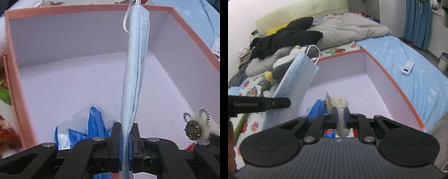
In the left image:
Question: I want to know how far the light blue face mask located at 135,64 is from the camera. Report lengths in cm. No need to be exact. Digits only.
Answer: 16

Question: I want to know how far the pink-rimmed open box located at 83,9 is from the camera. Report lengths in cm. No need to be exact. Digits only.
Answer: 33

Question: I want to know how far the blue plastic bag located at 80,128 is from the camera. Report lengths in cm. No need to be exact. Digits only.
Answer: 32

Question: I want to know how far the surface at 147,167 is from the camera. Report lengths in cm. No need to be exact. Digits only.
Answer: 10

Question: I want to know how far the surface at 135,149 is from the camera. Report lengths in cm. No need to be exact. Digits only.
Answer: 11

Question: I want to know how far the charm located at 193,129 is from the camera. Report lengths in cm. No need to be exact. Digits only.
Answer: 21

